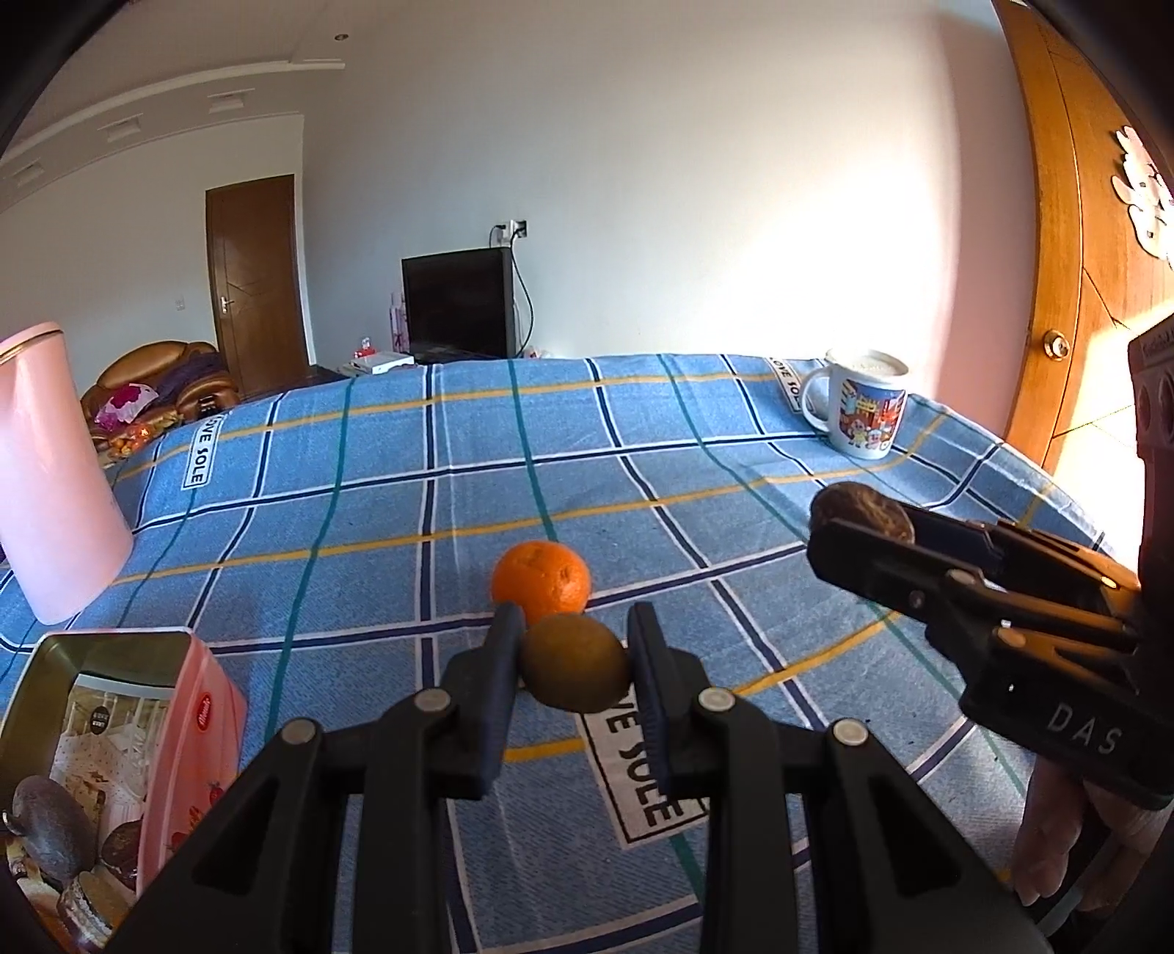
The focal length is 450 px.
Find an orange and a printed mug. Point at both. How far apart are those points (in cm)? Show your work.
Orange: pixel (541, 579), depth ~ 19.8 cm
Printed mug: pixel (863, 410), depth ~ 36.0 cm
Difference across the image ~ 31.6 cm
Depth difference = 36.0 - 19.8 = 16.2 cm
Total distance = sqrt(difference across the image**2 + depth difference**2) = sqrt(31.6**2 + 16.2**2) = 35.5 cm
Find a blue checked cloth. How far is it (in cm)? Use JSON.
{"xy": [439, 514], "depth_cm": 29.5}
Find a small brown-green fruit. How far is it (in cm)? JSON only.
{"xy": [577, 672], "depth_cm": 9.9}
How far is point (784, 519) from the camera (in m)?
0.28
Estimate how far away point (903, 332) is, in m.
0.82
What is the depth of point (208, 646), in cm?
17.7
